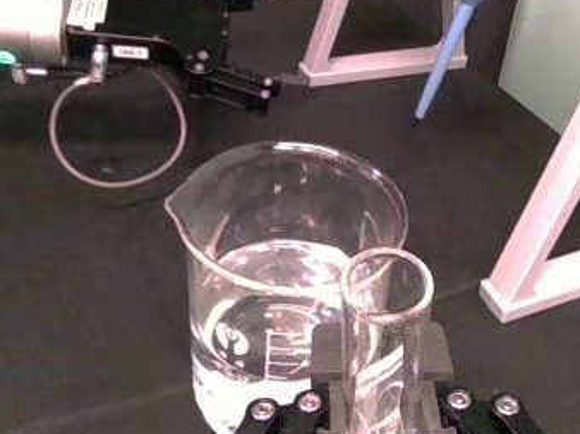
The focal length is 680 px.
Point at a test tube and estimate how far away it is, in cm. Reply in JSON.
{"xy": [386, 285], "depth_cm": 14.3}
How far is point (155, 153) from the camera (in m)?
0.489
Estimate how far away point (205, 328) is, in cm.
27.4
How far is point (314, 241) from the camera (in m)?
0.335
